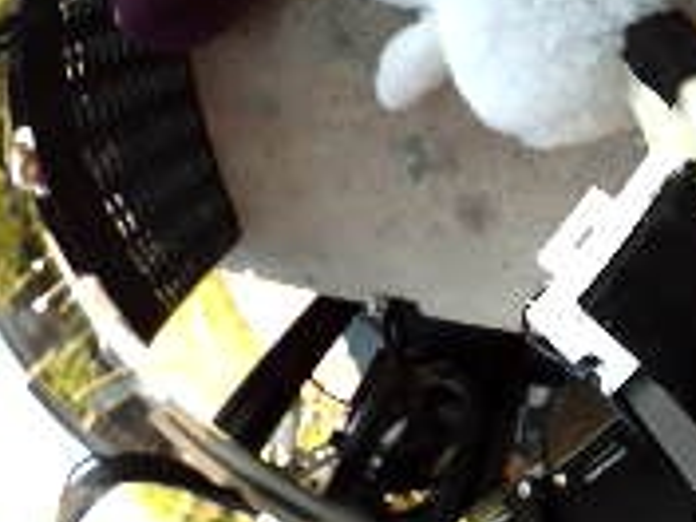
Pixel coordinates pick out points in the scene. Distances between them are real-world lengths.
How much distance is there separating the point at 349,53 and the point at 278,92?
0.203 ft

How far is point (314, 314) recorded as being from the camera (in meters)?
0.389

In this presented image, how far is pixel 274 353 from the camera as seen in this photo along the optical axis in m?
0.353

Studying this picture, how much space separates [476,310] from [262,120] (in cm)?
21.5

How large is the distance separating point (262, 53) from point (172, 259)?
0.170m

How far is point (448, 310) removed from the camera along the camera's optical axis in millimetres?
230

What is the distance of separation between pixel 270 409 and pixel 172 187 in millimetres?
233

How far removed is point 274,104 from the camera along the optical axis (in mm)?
201

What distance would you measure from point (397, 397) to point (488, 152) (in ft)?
1.190

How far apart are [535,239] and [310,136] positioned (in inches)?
6.34

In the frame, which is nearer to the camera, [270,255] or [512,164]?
[512,164]

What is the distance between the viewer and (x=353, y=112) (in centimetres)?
17.3

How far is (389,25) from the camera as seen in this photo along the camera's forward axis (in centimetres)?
13.3

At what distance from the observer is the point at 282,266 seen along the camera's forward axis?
314 mm

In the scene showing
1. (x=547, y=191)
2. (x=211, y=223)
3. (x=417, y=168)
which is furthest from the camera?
(x=211, y=223)

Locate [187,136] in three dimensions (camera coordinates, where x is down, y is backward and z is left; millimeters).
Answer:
(-102, -237, 138)

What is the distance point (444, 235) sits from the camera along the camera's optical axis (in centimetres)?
19.0

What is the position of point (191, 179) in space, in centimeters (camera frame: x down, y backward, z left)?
(-6.8, -24.9, 13.6)

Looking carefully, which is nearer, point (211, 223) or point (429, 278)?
point (429, 278)

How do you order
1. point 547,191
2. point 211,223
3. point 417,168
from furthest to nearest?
point 211,223
point 417,168
point 547,191

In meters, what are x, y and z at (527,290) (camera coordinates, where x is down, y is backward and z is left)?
(0.020, -0.179, -0.121)

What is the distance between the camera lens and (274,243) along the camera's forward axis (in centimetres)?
29.6

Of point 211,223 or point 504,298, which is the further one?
point 211,223
